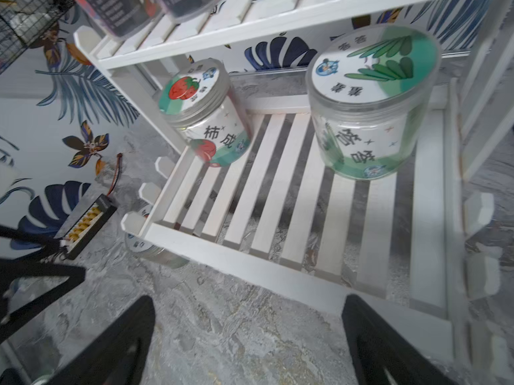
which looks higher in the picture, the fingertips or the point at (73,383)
The fingertips
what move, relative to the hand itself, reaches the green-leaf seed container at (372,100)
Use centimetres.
Right: 7.5 cm / up: 6.8 cm / forward: 8.3 cm
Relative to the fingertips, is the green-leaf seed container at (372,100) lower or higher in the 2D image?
Higher
